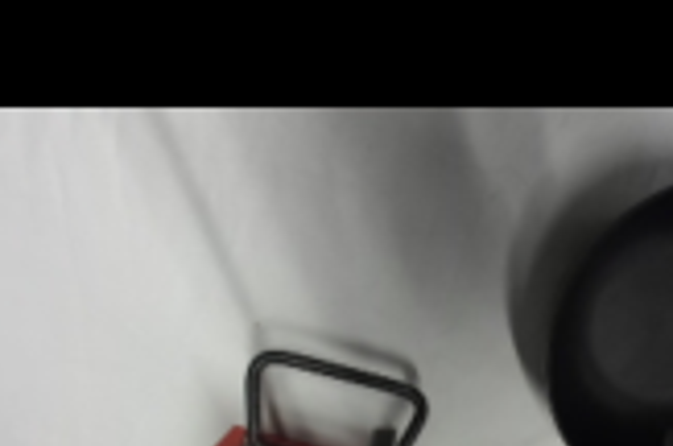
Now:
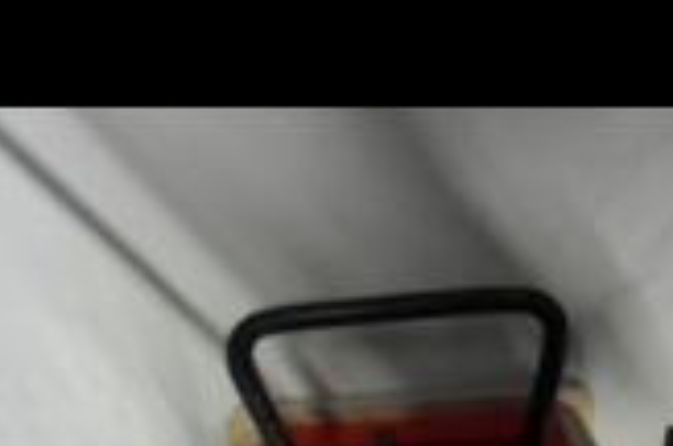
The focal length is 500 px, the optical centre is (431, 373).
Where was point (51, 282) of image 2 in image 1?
[103, 436]
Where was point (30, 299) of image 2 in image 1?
[86, 440]
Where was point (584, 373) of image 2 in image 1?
out of view
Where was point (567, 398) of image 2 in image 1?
out of view
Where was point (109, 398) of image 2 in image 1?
out of view
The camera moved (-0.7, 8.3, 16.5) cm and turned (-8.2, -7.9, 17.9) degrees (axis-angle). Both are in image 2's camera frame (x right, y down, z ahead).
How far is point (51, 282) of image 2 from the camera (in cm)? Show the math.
Match in image 1: (103, 436)
Lens distortion: small
Without the rotation = (103, 436) rotated by (8.2, 7.9, -17.9) degrees = (219, 442)
Shift in x = 219 - 51 = 168 px
Pixels from centre = 219 - 431 = -212 px
Depth = (focal length * move right - pixels from centre * move ahead) / shift = (500 * (-0.7) - (-212) * 16.5) / 168 = (-350 - (-3498)) / 168 = 3148 / 168 = 18.7 cm
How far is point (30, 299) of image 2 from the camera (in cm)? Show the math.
Match in image 1: (86, 440)
Lens distortion: small
Without the rotation = (86, 440) rotated by (8.2, 7.9, -17.9) degrees = (207, 449)
Shift in x = 207 - 30 = 177 px
Pixels from centre = 207 - 431 = -224 px
Depth = (focal length * move right - pixels from centre * move ahead) / shift = (500 * (-0.7) - (-224) * 16.5) / 177 = (-350 - (-3696)) / 177 = 3346 / 177 = 18.9 cm
